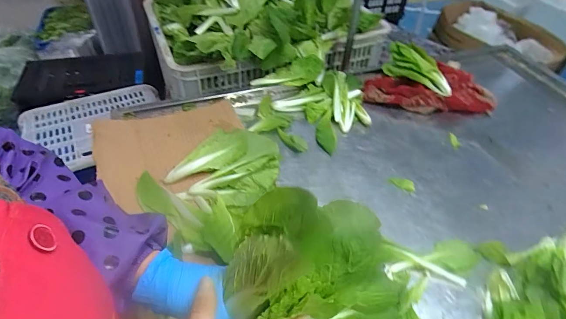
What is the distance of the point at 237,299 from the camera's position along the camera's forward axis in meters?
0.31

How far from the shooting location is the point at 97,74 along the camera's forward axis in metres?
1.18

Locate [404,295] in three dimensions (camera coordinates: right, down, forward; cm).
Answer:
(16.8, 18.9, 46.5)

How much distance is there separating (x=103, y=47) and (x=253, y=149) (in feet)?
3.62

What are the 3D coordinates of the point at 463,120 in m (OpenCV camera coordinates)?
(0.413, -0.089, 0.768)

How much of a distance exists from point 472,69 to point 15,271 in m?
1.04

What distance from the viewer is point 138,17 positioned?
4.138ft

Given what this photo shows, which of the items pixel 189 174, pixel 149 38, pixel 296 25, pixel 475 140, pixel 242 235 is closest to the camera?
pixel 242 235

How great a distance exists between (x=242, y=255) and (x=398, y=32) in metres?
1.32

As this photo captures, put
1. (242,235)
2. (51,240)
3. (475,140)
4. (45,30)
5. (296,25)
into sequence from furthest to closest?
(45,30), (296,25), (475,140), (242,235), (51,240)

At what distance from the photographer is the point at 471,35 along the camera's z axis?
1.62m

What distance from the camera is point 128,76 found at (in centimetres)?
115.7

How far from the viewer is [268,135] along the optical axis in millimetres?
682

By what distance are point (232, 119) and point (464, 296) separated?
0.52 meters

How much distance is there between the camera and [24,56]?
149.3 centimetres

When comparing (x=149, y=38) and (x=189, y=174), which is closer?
(x=189, y=174)

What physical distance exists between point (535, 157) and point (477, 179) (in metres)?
0.15

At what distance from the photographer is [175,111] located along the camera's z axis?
2.327 ft

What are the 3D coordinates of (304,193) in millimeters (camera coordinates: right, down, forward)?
(18, 29, 287)

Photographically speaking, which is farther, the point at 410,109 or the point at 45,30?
the point at 45,30

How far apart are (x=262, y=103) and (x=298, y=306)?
0.52 meters

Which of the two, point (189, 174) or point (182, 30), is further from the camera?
point (182, 30)

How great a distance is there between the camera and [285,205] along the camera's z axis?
0.988ft
